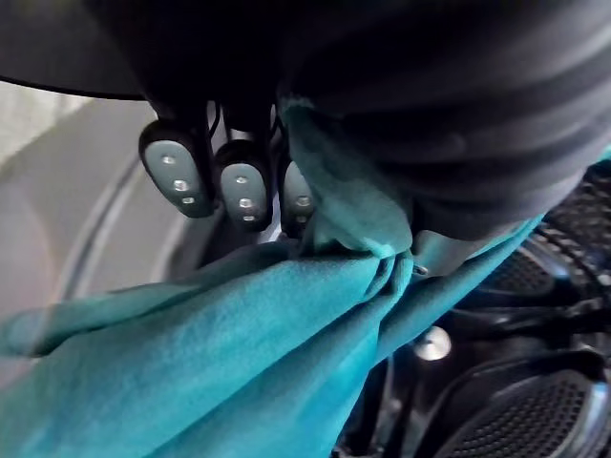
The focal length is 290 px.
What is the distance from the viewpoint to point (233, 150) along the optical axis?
3.57 inches

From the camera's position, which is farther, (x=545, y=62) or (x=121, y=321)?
(x=121, y=321)

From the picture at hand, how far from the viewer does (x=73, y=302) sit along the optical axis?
9.4cm

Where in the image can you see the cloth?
[240, 323]

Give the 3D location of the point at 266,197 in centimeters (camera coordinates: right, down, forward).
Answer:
(-1.6, -1.4, 10.2)

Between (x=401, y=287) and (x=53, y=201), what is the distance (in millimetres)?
242

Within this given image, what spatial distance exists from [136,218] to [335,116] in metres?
0.175

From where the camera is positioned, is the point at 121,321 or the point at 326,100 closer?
the point at 326,100

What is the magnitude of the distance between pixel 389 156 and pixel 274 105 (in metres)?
0.034

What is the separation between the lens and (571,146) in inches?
2.46

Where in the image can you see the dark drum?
[535,410]

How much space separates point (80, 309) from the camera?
9.3 centimetres

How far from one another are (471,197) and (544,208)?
1.7cm

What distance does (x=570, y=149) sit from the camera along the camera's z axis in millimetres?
63

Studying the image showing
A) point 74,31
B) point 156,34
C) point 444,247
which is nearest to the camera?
point 156,34

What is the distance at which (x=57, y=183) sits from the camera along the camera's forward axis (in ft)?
0.672

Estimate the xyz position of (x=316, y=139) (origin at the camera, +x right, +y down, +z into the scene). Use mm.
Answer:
(1, -28, 81)

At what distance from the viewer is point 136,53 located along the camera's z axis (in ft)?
0.222

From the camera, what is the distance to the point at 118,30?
0.067 meters
